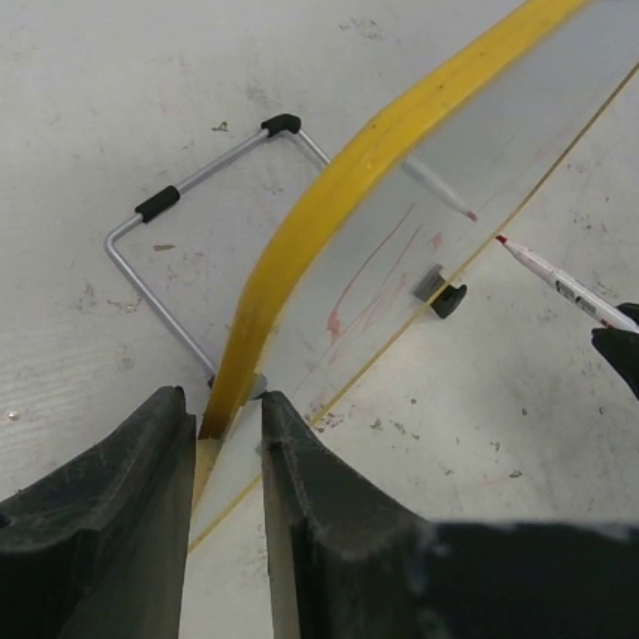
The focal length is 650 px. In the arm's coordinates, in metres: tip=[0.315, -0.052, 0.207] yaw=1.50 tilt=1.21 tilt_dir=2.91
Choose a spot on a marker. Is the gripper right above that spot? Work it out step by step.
Marker: at (567, 283)
Going straight down, the gripper lands at: (76, 464)
Gap right in the image ≈ 0.225 m
Gap up in the image ≈ 0.093 m
Image right, in the arm's axes = (cos(yaw), sin(yaw)) = (cos(1.50), sin(1.50)) = (0.071, 0.997)
Image up, in the arm's axes = (-sin(yaw), cos(yaw)) = (-0.997, 0.071)
Move = gap right × image right + gap up × image up = 0.225 × (0.071, 0.997) + 0.093 × (-0.997, 0.071) = (-0.077, 0.231) m
Goal = tip + move = (0.315, -0.052) + (-0.077, 0.231) = (0.238, 0.179) m
Length of the move = √((-0.077)² + 0.231²) = 0.243 m
Lined up (within 0.02 m)? 0.243 ≥ 0.02, so no
